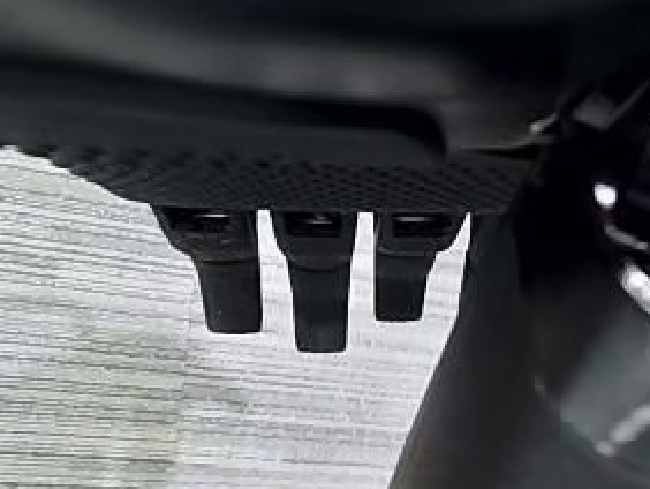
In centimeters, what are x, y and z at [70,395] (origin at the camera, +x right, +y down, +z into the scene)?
(-20.3, 12.3, 56.9)

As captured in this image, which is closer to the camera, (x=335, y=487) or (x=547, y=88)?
(x=547, y=88)

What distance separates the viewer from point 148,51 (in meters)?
0.061

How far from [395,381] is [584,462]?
592mm

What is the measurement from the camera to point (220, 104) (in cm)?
6.5

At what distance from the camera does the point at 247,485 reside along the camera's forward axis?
1.910ft

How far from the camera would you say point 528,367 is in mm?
67

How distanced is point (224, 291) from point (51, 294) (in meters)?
0.459

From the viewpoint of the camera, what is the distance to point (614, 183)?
66 mm

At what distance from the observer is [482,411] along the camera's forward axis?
0.072 m

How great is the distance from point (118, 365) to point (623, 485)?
1.852 ft

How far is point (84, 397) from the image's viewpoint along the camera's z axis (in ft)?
1.872

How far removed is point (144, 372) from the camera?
1.930ft

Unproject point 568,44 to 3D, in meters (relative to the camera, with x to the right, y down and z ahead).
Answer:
(0.019, -0.015, 0.056)

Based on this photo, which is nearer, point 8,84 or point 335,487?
point 8,84

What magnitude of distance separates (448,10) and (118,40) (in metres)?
0.026

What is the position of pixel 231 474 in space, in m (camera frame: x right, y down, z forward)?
(-0.079, 0.196, 0.583)

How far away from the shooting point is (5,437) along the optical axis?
0.548 metres

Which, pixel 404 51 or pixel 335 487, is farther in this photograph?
pixel 335 487

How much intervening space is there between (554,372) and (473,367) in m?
0.012

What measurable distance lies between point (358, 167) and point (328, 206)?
1.8cm
